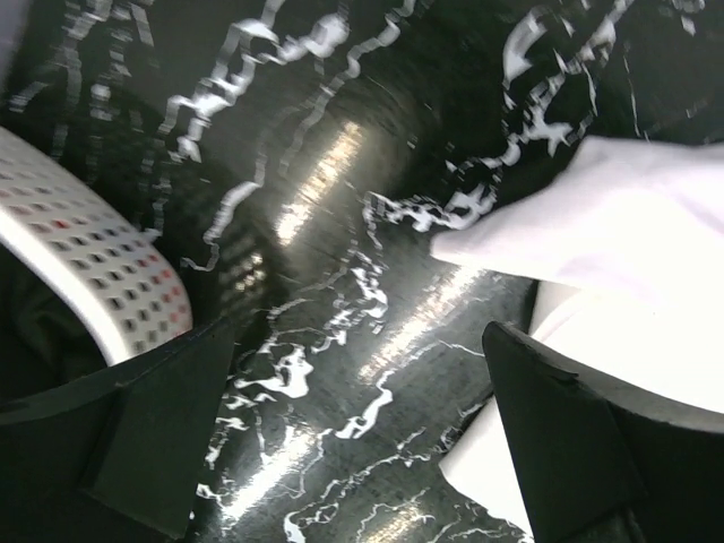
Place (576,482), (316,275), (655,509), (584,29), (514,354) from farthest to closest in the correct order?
(316,275), (584,29), (514,354), (576,482), (655,509)

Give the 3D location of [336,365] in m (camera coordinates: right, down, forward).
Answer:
(-0.017, 0.055, 0.271)

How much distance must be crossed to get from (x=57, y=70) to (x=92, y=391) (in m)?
0.24

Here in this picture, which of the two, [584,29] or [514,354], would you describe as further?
[584,29]

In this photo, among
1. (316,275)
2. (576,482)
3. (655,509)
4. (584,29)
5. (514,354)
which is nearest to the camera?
(655,509)

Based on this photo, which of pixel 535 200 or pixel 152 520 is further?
pixel 535 200

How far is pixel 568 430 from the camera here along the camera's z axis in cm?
9.0

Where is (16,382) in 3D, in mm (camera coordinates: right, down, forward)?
(-164, 51, 206)

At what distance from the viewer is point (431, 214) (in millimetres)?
228

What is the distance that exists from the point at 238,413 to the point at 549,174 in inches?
9.57

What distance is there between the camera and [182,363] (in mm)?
112

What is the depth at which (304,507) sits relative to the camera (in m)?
0.32

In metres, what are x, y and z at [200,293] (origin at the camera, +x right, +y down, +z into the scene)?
(-0.101, 0.011, 0.273)

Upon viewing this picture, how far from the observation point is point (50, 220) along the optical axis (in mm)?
203

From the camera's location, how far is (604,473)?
77 millimetres

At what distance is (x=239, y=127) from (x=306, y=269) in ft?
0.28

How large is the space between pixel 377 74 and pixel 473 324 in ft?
0.46

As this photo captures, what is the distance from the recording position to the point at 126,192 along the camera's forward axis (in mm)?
259

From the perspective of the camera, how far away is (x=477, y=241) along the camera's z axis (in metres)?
0.21

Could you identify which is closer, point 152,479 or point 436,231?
point 152,479

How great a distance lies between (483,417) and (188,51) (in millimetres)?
257

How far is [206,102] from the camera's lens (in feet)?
0.76
